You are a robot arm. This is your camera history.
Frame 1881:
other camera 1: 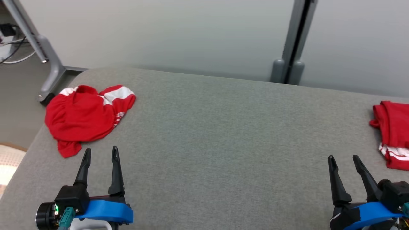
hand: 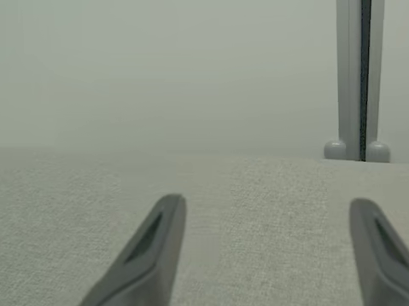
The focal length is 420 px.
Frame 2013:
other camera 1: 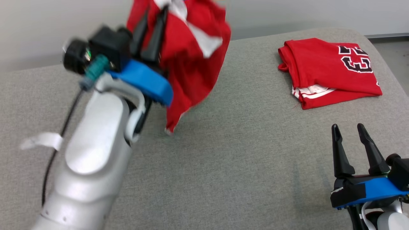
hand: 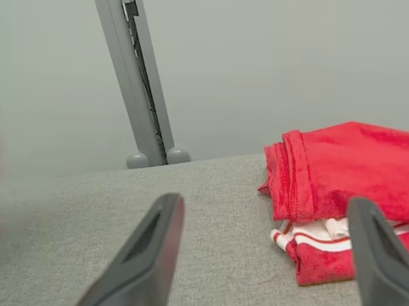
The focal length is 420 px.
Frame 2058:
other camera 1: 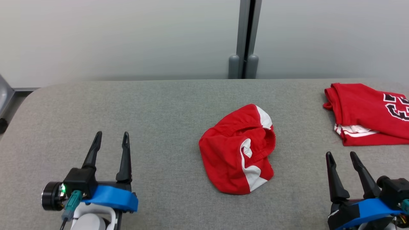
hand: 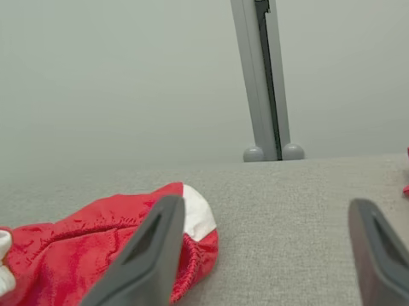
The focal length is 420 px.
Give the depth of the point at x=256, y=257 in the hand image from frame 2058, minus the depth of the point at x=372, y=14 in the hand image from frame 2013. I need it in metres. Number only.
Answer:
-0.321
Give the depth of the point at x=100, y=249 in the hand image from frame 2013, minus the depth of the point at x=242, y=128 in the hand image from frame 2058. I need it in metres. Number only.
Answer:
-0.410
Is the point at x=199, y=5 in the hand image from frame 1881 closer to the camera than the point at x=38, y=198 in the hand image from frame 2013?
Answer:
no
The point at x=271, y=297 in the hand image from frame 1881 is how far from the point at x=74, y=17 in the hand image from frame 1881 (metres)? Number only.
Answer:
0.686
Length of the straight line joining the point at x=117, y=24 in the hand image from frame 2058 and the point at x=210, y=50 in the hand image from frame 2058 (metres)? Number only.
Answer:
0.155
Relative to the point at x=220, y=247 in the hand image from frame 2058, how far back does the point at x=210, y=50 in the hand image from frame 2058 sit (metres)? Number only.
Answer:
0.373
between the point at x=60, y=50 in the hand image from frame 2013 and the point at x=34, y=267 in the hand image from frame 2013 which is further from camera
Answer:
point at x=60, y=50 in the hand image from frame 2013
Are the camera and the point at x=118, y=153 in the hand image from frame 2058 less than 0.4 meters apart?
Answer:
no
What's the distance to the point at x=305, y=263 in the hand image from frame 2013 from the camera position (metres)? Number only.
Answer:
0.253
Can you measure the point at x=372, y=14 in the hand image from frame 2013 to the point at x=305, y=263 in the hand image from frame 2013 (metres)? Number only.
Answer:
0.503
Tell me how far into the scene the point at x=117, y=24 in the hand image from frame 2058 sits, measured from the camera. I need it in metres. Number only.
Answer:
0.714
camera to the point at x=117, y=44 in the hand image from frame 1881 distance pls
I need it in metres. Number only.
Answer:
0.783
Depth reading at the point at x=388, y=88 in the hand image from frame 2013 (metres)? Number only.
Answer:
0.669
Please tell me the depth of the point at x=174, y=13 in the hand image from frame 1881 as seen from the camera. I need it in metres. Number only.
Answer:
0.707
